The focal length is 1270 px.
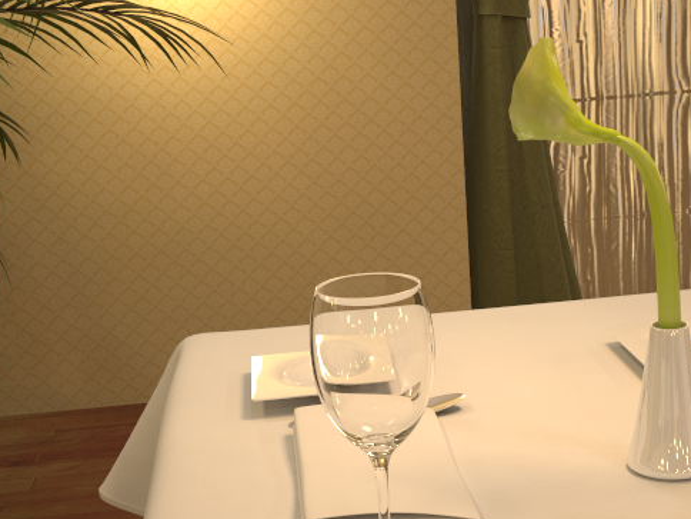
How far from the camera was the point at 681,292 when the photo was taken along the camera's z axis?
5.46ft

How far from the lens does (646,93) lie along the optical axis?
153 inches

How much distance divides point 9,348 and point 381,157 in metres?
1.23

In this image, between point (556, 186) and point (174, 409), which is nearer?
point (174, 409)

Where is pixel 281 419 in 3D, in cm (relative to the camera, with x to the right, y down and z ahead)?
(-7, 16, 130)

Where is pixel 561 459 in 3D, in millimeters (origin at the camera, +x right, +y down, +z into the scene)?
(195, 180, 1133)

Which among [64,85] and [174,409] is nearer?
[174,409]

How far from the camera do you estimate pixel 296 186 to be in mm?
3690

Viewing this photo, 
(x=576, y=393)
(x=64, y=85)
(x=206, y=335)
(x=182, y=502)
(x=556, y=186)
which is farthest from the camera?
(x=556, y=186)

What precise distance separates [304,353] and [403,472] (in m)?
0.37

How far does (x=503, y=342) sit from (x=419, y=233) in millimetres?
2248

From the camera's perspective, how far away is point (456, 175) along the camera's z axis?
12.2 feet

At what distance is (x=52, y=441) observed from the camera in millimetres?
3523

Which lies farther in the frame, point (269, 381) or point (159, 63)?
point (159, 63)

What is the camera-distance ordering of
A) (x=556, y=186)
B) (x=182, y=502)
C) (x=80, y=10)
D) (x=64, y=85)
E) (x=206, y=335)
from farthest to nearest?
(x=556, y=186) > (x=64, y=85) > (x=80, y=10) > (x=206, y=335) > (x=182, y=502)

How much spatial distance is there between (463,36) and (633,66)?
53cm

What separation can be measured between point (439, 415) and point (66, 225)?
2.57 meters

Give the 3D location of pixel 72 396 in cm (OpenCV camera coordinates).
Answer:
(-82, 41, 377)

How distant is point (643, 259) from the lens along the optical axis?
13.1ft

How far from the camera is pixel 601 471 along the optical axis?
1101 millimetres

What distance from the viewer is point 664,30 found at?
387 cm

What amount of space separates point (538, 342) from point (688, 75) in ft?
8.57

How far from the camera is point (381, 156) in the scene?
145 inches
